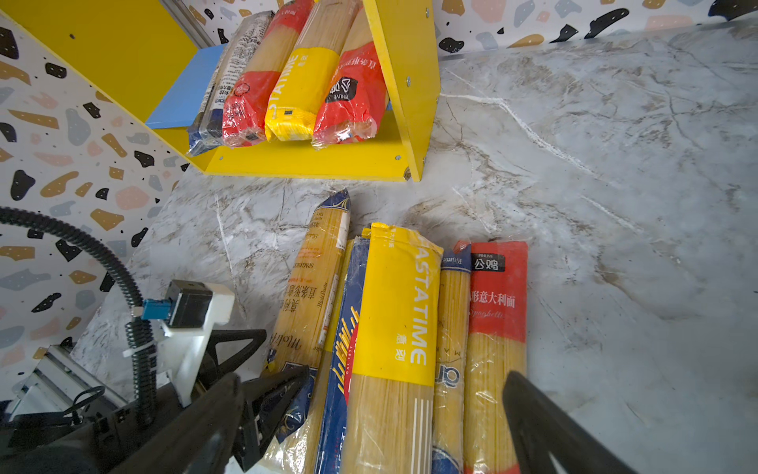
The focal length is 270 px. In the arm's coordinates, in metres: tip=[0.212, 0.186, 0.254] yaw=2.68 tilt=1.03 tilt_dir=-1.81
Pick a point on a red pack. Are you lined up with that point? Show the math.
Red pack: pixel (498, 307)
Where the gripper would land if lowered straight down: (438, 392)
Error right in the image ≈ 0.069 m
Error up in the image ≈ 0.072 m
Image right, in the arm's axes = (cos(yaw), sin(yaw)) = (cos(2.68), sin(2.68)) = (-0.895, 0.445)
Image up, in the arm's axes = (-sin(yaw), cos(yaw)) = (-0.445, -0.895)
Move = error right × image right + error up × image up = 0.069 × (-0.895, 0.445) + 0.072 × (-0.445, -0.895) = (-0.094, -0.034) m
Goal = tip + move = (0.212, 0.186) + (-0.094, -0.034) = (0.118, 0.152) m
Distance to move = √((-0.094)² + (-0.034)²) = 0.100 m
Lined up (within 0.02 m)? 0.100 ≥ 0.02, so no
